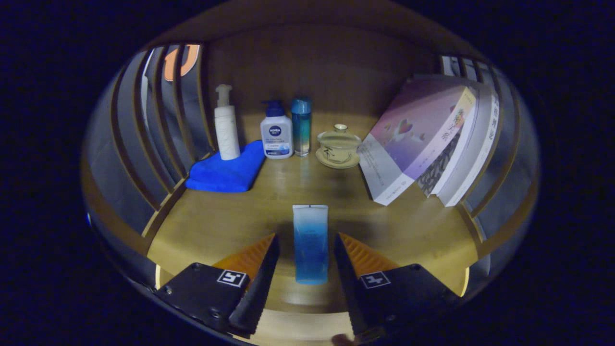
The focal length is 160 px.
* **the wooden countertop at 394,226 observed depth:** 177 millimeters
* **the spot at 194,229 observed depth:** 157 millimeters
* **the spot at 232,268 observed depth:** 74 millimeters
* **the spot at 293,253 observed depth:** 149 millimeters
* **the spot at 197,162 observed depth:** 242 millimeters
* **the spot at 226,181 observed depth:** 229 millimeters
